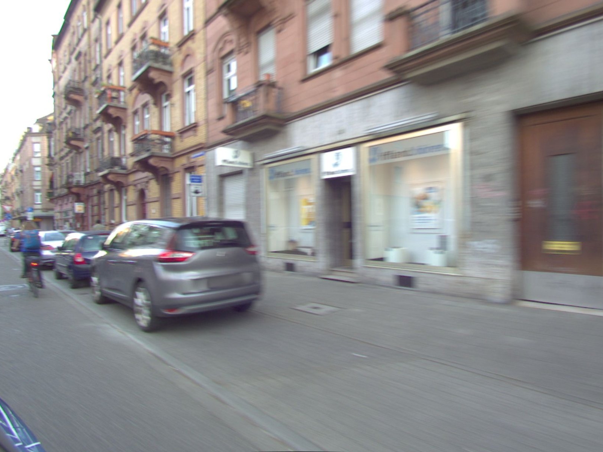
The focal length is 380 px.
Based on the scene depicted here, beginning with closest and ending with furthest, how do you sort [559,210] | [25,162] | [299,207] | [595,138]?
[595,138], [559,210], [299,207], [25,162]

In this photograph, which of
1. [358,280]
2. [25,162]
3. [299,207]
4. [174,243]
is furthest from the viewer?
[25,162]

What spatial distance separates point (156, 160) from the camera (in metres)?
15.6

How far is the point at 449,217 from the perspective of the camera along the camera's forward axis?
753 cm

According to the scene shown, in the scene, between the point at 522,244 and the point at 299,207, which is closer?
the point at 522,244

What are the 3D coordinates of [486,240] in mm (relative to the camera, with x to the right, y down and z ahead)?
(3071, 235, 6245)

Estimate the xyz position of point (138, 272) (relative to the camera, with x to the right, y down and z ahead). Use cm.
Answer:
(-239, 66, 549)

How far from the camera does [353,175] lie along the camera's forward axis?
907 cm

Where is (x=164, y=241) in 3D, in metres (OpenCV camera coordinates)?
(-1.87, 0.21, 5.13)

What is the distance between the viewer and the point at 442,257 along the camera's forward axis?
709 centimetres

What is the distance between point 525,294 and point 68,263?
10.0 m

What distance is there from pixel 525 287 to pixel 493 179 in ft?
5.86

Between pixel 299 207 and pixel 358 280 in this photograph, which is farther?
pixel 299 207

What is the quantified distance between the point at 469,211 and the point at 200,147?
10262 millimetres

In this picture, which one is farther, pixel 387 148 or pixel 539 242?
pixel 387 148

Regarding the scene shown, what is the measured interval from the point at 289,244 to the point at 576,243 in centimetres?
668

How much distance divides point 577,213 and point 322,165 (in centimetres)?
519

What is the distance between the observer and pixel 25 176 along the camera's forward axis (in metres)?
63.5

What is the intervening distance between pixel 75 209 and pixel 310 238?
28560 millimetres

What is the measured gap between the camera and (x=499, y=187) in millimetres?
6038

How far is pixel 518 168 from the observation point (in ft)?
20.1

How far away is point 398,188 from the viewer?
27.9ft

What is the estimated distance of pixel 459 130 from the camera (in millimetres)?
6599
